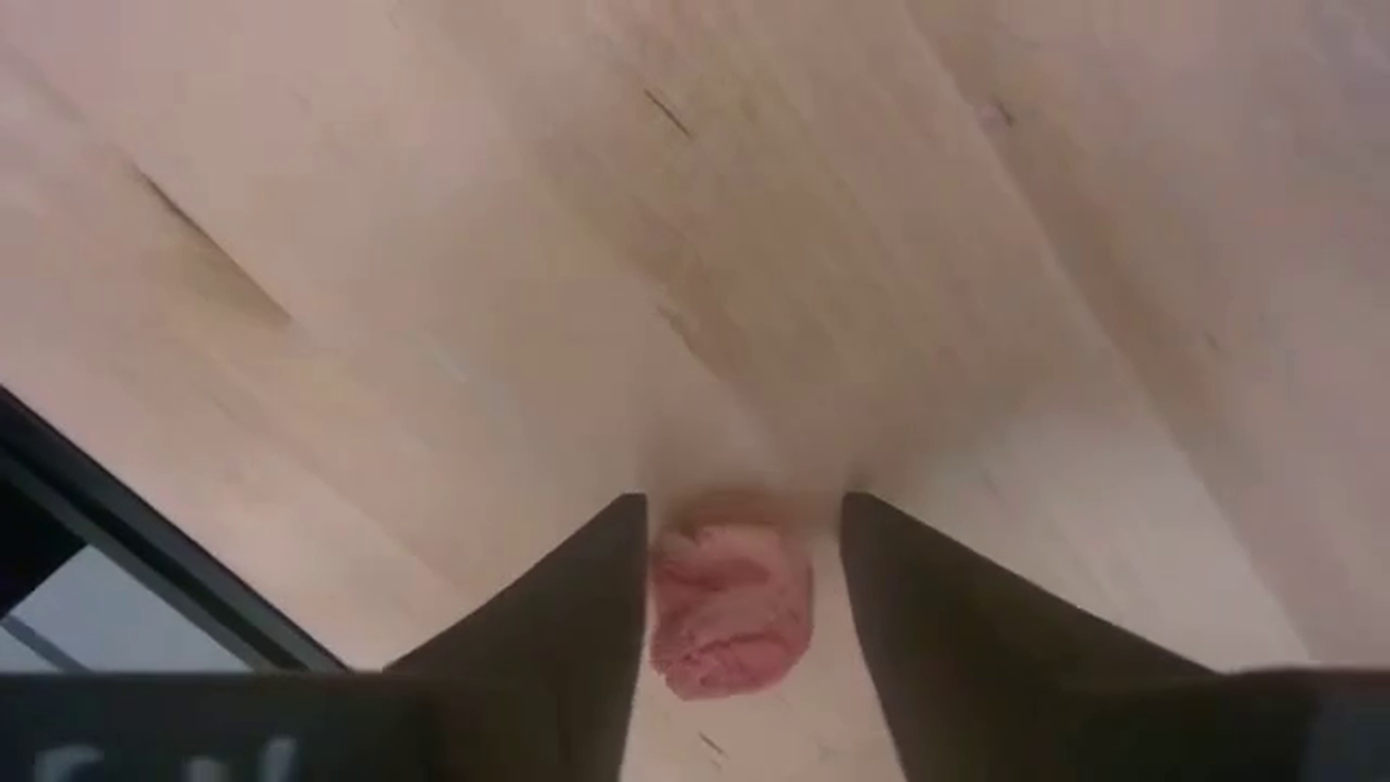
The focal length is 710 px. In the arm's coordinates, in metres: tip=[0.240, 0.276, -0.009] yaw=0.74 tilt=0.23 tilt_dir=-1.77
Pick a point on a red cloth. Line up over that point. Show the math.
Red cloth: pixel (730, 563)
Spot straight below the gripper: (757, 516)
Gap right in the picture ≈ -0.003 m
Gap up in the picture ≈ -0.003 m
Picture right, in the arm's axes = (cos(yaw), sin(yaw)) = (cos(0.74), sin(0.74)) = (0.738, 0.674)
Picture up, in the arm's axes = (-sin(yaw), cos(yaw)) = (-0.674, 0.738)
Move = gap right × picture right + gap up × picture up = -0.003 × (0.738, 0.674) + (-0.003) × (-0.674, 0.738) = (0.000, -0.004) m
New position = tip + move = (0.240, 0.276) + (0.000, -0.004) = (0.240, 0.272) m
Distance to move = √(0.000² + (-0.004)²) = 0.004 m
Lined up already (within 0.02 m)? 0.004 < 0.02, so yes
